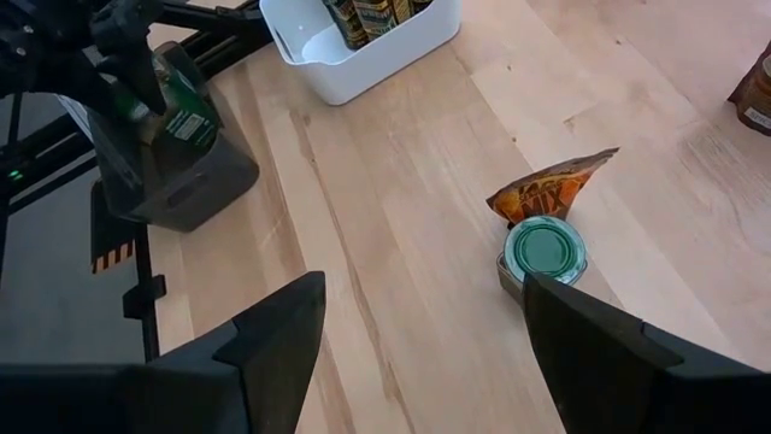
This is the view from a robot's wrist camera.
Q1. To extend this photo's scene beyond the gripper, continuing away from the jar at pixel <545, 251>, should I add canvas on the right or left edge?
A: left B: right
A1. A

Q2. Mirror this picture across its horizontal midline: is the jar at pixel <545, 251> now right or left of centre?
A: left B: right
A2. B

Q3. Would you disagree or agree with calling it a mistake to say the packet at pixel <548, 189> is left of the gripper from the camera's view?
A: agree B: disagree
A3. A

